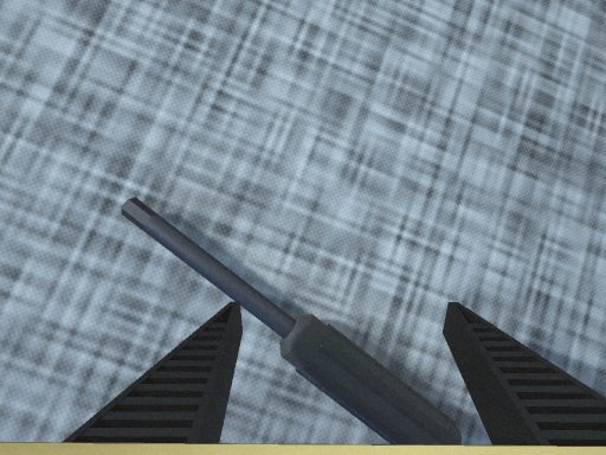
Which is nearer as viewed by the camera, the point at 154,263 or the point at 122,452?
the point at 122,452

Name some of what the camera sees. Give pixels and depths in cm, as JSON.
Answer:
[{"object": "screwdriver", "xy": [316, 348], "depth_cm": 12.0}]

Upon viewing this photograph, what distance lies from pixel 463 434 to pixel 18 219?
0.182 metres

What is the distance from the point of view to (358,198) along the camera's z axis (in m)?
0.148

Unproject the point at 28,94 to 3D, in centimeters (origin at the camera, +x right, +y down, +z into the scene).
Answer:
(-10.1, -4.9, 13.6)

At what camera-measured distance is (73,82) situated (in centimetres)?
13.9

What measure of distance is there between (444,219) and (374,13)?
9.3 cm

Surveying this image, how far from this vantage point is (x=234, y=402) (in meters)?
0.133

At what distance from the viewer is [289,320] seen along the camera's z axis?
0.126 m

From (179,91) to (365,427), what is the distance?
146 millimetres

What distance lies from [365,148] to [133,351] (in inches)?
4.56

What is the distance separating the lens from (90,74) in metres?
0.140

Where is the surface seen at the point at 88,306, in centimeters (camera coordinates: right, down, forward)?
(-7.6, 2.8, 13.0)

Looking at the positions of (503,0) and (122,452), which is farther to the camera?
(503,0)

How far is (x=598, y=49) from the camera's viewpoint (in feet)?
0.560

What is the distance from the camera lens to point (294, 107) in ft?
0.488

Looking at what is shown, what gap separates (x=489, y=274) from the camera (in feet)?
0.495

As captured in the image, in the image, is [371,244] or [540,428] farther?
[371,244]
